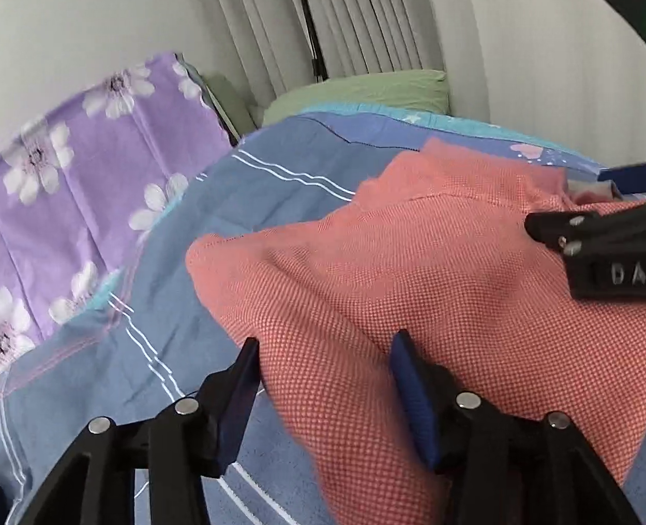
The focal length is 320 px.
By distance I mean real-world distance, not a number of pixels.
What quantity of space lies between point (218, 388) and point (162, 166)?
0.819m

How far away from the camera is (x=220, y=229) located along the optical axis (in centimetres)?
39.6

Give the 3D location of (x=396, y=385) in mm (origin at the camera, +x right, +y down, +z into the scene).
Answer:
(24, 40, 97)

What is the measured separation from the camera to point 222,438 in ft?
0.216

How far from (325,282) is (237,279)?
0.042m

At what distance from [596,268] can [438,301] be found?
5.9 cm

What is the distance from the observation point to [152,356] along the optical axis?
1.092 feet

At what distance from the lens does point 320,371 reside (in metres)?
0.095

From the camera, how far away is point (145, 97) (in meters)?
0.717

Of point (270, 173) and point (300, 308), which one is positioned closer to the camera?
point (300, 308)

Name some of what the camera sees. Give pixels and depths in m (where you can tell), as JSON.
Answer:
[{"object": "coral waffle-knit garment", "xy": [412, 279], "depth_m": 0.121}, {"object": "green pillow", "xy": [361, 93], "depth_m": 0.552}, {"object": "purple floral sheet", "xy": [25, 196]}, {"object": "blue bedspread", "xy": [154, 341], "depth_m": 0.344}]

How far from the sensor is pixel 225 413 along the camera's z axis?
7.2 centimetres

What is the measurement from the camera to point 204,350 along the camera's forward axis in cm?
29.7

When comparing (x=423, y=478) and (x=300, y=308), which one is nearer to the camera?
(x=423, y=478)

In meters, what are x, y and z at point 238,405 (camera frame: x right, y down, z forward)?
(-0.025, 0.041, 0.083)

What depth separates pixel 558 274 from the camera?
94 millimetres

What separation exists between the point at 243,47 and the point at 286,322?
1.152 m

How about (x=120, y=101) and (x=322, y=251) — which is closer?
(x=322, y=251)
